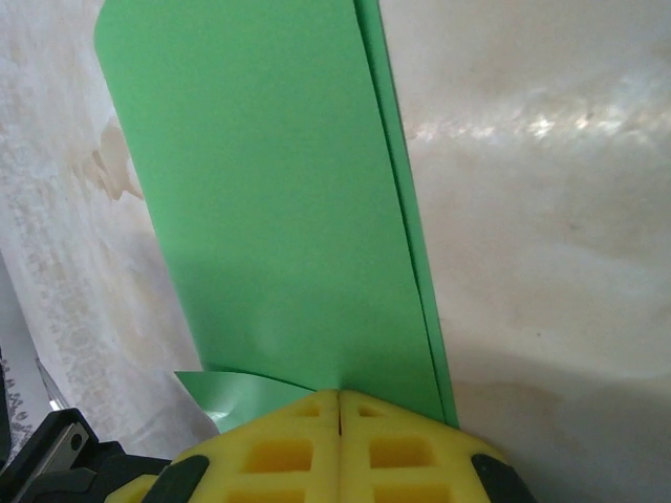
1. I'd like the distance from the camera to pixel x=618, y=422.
5.3 cm.
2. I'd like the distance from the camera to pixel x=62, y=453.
15.4 cm.
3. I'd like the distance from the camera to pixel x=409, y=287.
7.0 cm.
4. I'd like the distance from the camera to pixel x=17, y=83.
22.1 cm.
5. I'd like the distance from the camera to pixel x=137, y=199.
14.6 cm.
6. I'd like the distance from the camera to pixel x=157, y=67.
10.9 cm.
